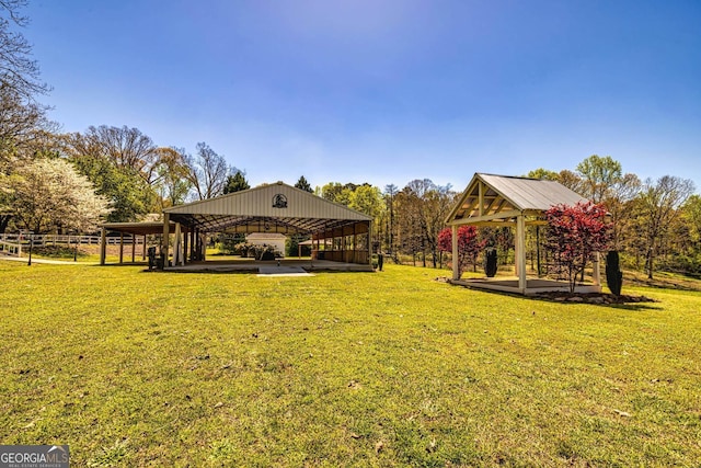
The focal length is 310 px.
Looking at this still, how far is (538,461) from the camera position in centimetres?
211

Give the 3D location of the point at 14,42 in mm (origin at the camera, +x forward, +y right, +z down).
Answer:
(9594, -10535, -6015)

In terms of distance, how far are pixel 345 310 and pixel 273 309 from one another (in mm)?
1606

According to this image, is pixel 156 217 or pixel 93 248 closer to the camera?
pixel 93 248

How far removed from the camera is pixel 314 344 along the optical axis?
444cm

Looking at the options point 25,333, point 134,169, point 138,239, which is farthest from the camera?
point 134,169

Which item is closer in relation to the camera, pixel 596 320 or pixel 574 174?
pixel 596 320

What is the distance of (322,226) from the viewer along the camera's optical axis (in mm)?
25344

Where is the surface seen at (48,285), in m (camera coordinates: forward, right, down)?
(9.08, -8.96, 1.53)

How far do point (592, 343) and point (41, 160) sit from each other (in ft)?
122

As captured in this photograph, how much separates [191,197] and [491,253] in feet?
130

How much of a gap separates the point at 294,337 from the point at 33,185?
105 ft

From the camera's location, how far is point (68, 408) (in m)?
2.69

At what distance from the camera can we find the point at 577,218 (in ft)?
29.4

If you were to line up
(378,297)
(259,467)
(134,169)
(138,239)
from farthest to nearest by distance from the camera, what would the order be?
(134,169) → (138,239) → (378,297) → (259,467)

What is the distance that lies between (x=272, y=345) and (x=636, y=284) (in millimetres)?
30649

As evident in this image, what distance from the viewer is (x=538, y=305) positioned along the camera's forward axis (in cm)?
806

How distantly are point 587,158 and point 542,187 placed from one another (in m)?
19.5

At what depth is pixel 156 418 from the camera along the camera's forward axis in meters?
2.58

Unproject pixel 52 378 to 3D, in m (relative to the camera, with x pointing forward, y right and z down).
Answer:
(3.23, -3.15, 1.53)

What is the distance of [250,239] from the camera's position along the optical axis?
36.9 m

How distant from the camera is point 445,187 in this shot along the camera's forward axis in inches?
1321
